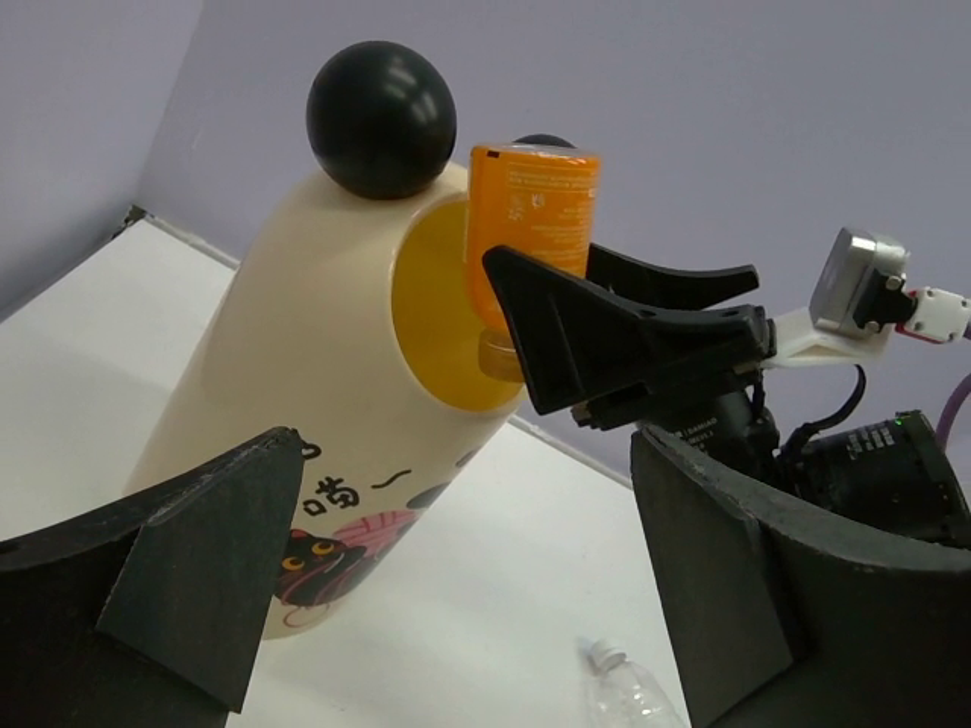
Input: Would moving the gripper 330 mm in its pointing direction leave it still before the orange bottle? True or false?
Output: False
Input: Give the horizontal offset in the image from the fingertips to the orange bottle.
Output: Right by 25 mm
